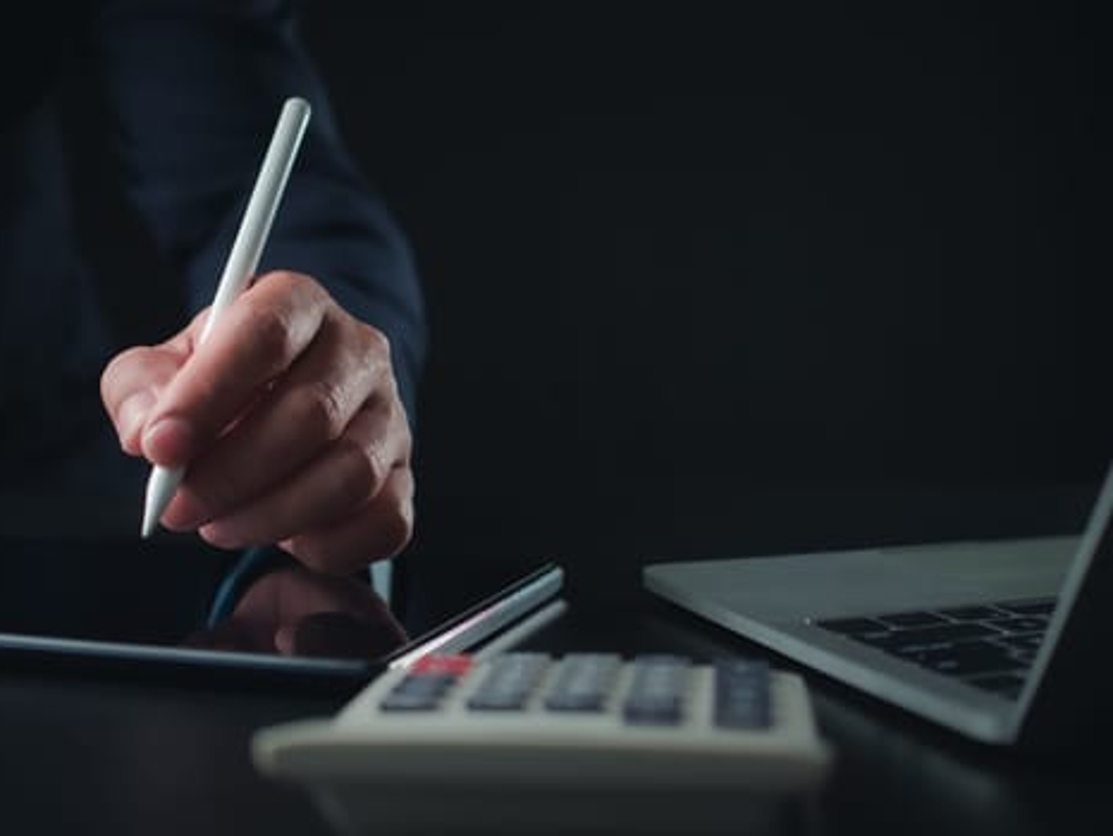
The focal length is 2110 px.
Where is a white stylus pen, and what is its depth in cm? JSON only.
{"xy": [240, 266], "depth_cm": 70.7}
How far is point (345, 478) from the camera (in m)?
0.714
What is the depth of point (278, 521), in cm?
70.0
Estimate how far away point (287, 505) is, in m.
0.701
